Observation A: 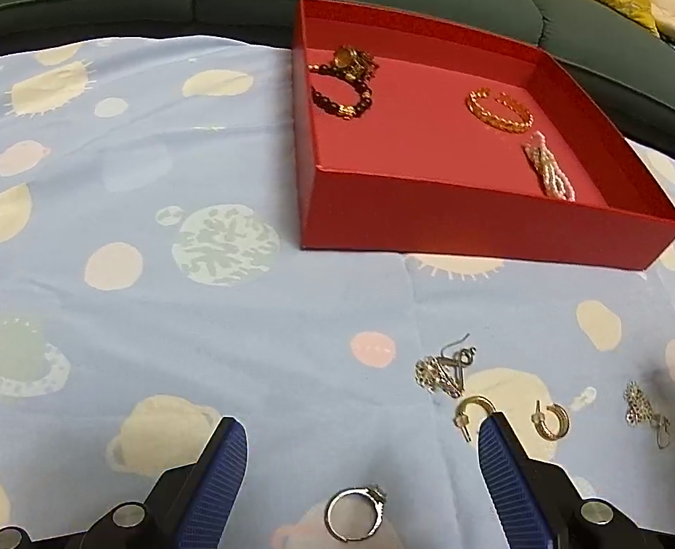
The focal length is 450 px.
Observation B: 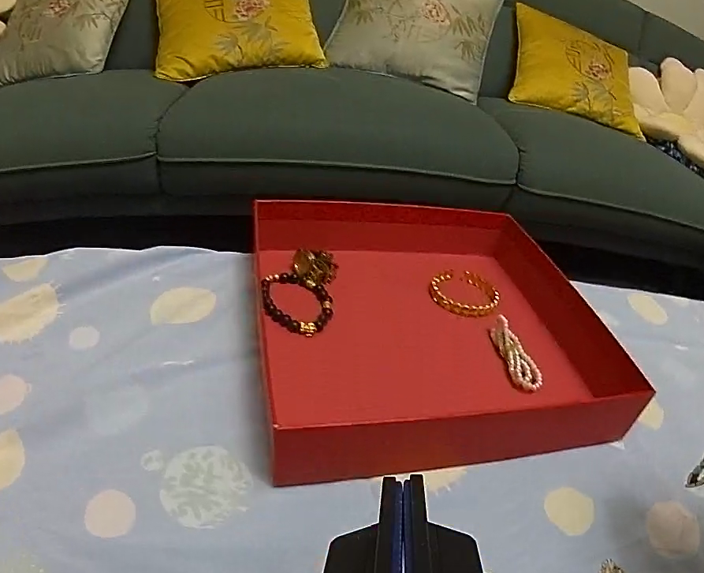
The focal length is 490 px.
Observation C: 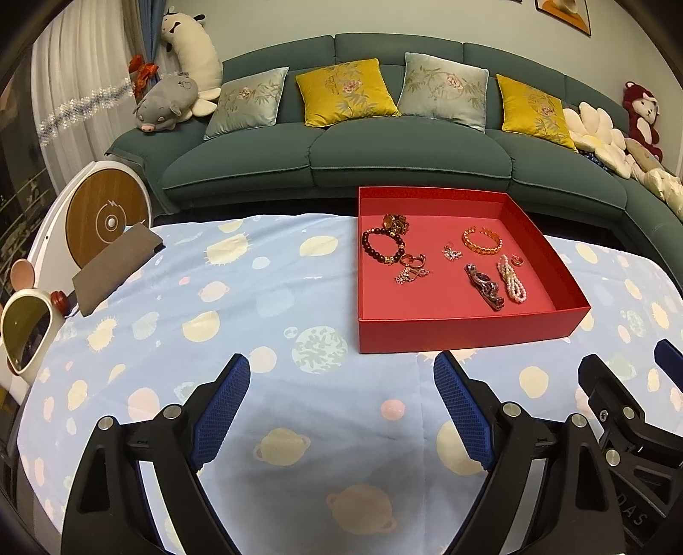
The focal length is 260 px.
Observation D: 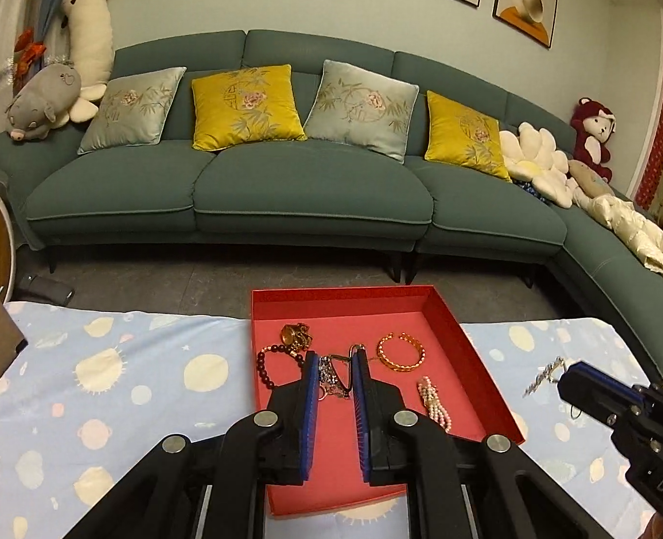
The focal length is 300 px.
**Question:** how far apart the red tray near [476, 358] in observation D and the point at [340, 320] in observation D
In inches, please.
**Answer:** Best guess: 6.9 inches.

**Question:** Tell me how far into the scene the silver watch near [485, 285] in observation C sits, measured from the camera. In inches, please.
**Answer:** Roughly 10.4 inches from the viewpoint.

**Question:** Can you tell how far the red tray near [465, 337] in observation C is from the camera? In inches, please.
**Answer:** Around 8.2 inches.

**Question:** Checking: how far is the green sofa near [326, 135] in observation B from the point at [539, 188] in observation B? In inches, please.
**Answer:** I get 17.3 inches.

